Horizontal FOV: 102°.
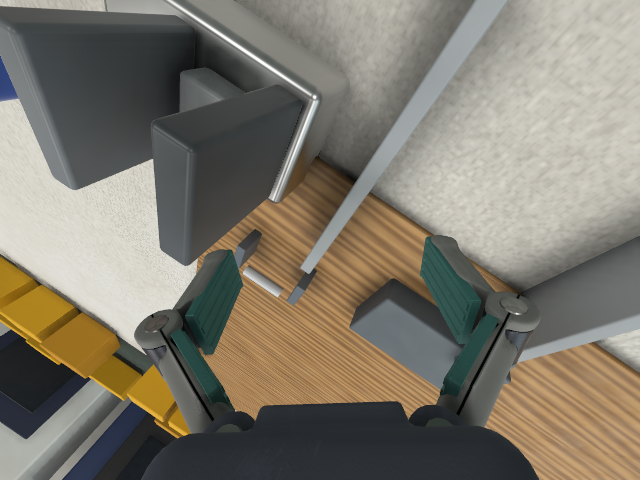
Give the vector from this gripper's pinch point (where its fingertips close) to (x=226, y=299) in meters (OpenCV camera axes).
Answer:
(-0.048, 0.017, -0.015)

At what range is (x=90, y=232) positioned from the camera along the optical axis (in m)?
0.689

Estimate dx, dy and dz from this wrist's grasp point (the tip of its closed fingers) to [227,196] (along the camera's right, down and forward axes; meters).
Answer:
(-0.065, -0.039, 0.031)

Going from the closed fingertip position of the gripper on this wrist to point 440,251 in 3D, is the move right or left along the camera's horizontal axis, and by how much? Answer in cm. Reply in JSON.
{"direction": "right", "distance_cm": 4.9}

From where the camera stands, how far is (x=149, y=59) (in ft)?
0.560

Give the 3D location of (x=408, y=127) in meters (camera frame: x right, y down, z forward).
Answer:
(0.059, -0.075, 0.172)

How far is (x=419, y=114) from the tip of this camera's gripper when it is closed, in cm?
11.3

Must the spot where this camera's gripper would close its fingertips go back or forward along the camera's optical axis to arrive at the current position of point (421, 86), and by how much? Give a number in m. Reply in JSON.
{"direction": "forward", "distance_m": 0.020}

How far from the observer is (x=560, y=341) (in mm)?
221

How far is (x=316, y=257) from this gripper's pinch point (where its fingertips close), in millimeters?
148

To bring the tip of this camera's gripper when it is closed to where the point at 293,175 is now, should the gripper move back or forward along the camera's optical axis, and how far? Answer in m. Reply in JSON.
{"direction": "forward", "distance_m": 0.109}

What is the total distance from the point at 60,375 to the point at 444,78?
4068mm

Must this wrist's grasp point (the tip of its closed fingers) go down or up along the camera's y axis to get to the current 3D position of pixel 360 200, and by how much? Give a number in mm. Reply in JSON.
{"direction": "up", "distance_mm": 45}

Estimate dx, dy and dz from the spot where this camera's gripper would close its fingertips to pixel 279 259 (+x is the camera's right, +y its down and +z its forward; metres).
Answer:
(-0.069, 0.020, 0.272)

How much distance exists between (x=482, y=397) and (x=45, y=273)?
1.756 metres

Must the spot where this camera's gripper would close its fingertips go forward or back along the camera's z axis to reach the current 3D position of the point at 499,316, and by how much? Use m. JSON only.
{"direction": "back", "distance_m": 0.053}

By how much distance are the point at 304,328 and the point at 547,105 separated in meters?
0.462

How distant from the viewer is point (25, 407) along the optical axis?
97.39 inches

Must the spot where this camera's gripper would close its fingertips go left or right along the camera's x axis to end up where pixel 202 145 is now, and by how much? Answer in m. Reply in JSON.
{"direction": "left", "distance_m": 0.057}

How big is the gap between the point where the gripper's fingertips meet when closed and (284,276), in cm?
30.5
